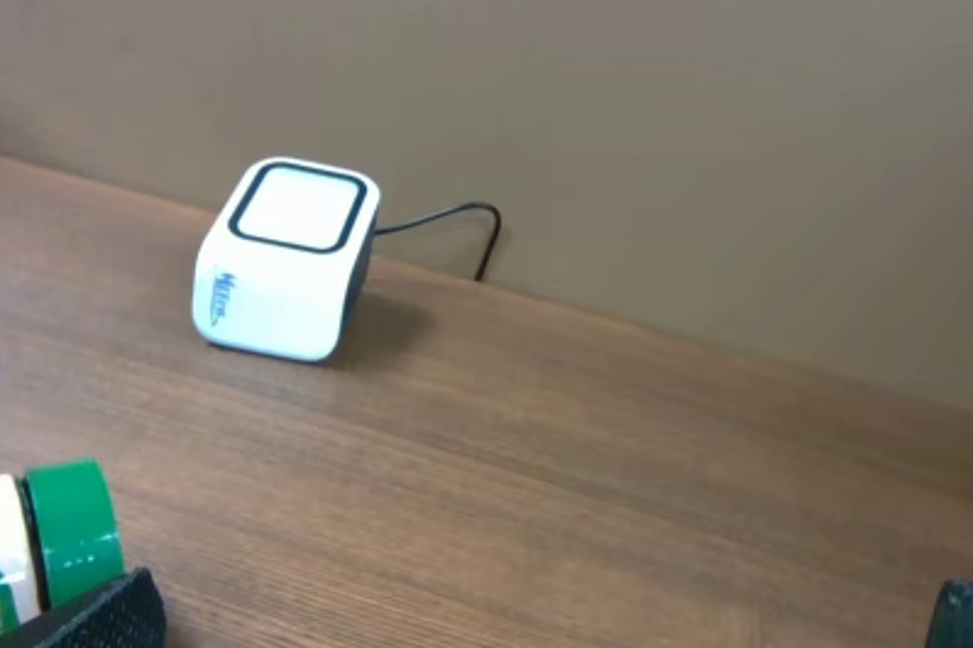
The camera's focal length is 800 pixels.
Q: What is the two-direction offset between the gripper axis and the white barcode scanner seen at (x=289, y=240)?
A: Shift 6.1 in left and 3.1 in down.
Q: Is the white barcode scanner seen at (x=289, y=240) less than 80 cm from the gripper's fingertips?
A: yes
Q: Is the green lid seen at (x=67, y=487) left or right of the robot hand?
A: Left, I think.
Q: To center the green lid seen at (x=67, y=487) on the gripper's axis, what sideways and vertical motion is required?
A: Shift 6.1 in left and 3.3 in down.
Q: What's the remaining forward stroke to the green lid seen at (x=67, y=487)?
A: About 5.4 in.
